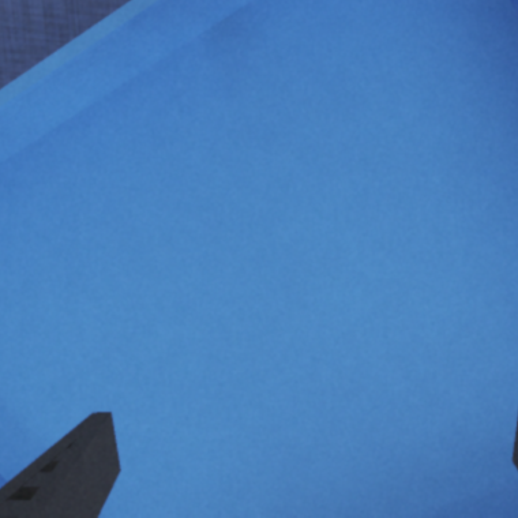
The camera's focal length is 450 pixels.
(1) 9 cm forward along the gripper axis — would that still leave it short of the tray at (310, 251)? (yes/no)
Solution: No
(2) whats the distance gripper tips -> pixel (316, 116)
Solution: 9.9 cm
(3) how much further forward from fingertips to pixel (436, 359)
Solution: 6.9 cm
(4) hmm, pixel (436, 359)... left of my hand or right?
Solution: Right
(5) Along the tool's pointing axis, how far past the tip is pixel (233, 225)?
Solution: 6.9 cm
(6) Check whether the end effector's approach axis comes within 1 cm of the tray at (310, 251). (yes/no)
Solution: No
